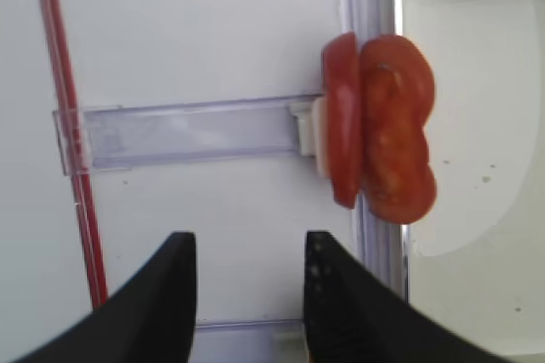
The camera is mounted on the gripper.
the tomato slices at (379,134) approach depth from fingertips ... 5 in
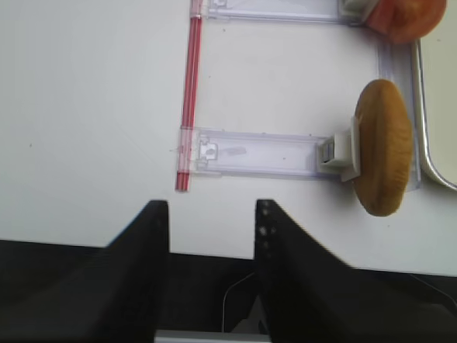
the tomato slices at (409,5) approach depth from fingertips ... 8 in
